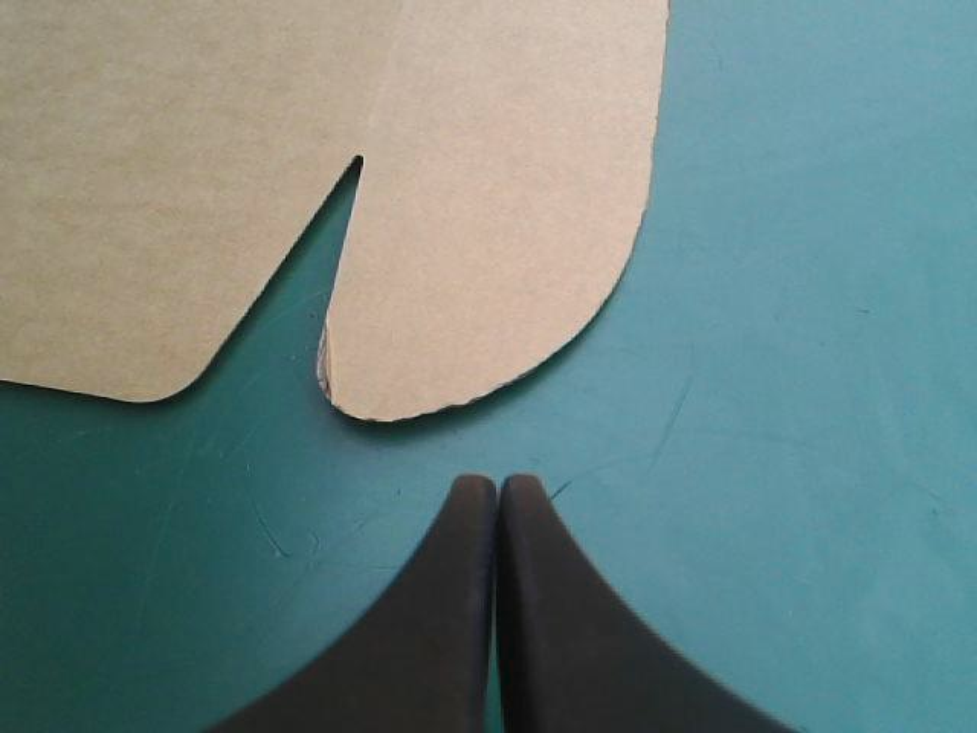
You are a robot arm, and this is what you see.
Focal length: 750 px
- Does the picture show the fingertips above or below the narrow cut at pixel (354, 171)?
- Below
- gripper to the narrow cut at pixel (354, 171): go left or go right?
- Left
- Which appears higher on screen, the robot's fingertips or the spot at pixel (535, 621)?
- The robot's fingertips
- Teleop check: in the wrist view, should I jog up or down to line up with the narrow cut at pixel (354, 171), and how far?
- Up by 3.3 centimeters
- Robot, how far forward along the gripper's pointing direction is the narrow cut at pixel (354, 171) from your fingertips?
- 15.8 centimeters
